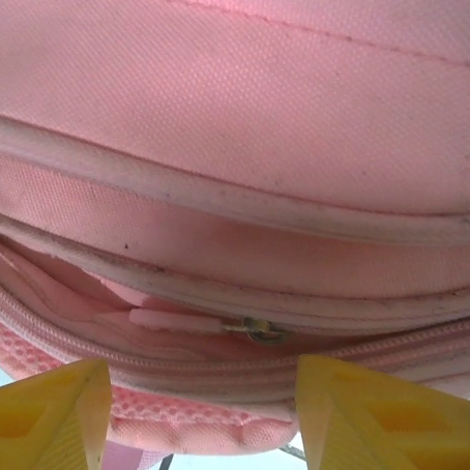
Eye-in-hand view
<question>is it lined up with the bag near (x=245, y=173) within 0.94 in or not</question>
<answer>nope</answer>
